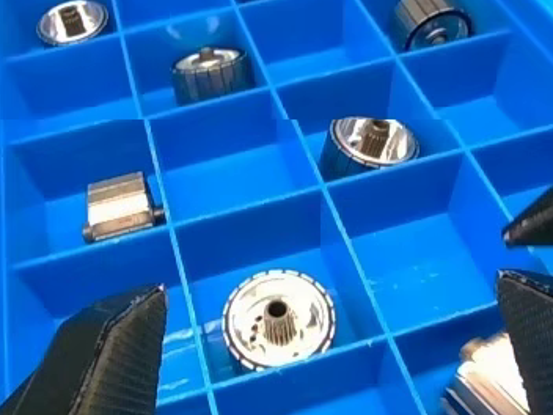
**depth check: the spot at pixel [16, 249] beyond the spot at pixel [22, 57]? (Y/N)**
N.

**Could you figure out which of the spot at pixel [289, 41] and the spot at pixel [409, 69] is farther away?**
The spot at pixel [289, 41].

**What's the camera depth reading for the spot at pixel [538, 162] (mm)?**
227 mm.

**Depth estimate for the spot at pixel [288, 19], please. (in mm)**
283 mm.

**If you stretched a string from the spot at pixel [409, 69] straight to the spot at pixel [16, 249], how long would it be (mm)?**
162 mm.

